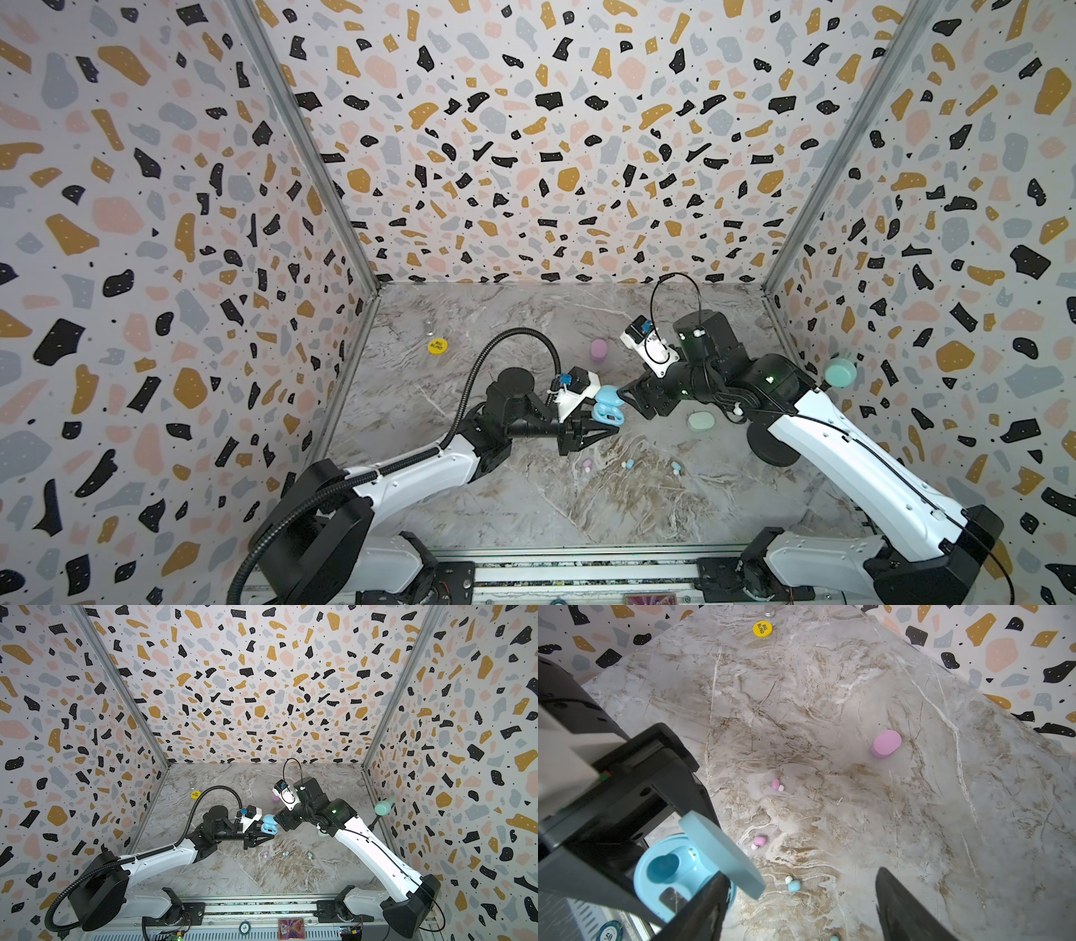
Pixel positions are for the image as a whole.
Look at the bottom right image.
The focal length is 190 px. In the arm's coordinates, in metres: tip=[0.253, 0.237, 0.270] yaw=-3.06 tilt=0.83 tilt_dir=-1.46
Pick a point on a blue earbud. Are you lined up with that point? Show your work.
Blue earbud: at (794, 885)
Going straight down, the gripper lands at: (805, 855)
Offset right in the picture ≈ -0.019 m
Offset up in the picture ≈ -0.042 m
Picture right, in the arm's axes = (cos(yaw), sin(yaw)) = (cos(-3.06), sin(-3.06)) = (-0.997, -0.082)
Picture up, in the arm's axes = (-sin(yaw), cos(yaw)) = (0.082, -0.997)
Move = offset right × picture right + offset up × picture up = -0.019 × (-0.997, -0.082) + (-0.042) × (0.082, -0.997) = (0.015, 0.043) m
New position = tip + move = (0.253, 0.237) + (0.015, 0.043) = (0.268, 0.280) m
Distance to move = √(0.015² + 0.043²) = 0.046 m
Lined up (within 0.02 m)? 0.046 ≥ 0.02, so no
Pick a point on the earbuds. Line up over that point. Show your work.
Earbuds: at (760, 841)
Going straight down, the gripper lands at: (805, 855)
Offset right in the picture ≈ -0.080 m
Offset up in the picture ≈ 0.023 m
Picture right, in the arm's axes = (cos(yaw), sin(yaw)) = (cos(-3.06), sin(-3.06)) = (-0.997, -0.082)
Picture up, in the arm's axes = (-sin(yaw), cos(yaw)) = (0.082, -0.997)
Move = offset right × picture right + offset up × picture up = -0.080 × (-0.997, -0.082) + 0.023 × (0.082, -0.997) = (0.082, -0.016) m
New position = tip + move = (0.253, 0.237) + (0.082, -0.016) = (0.335, 0.221) m
Distance to move = √(0.082² + (-0.016)²) = 0.084 m
Already lined up (within 0.02 m)? 0.084 ≥ 0.02, so no
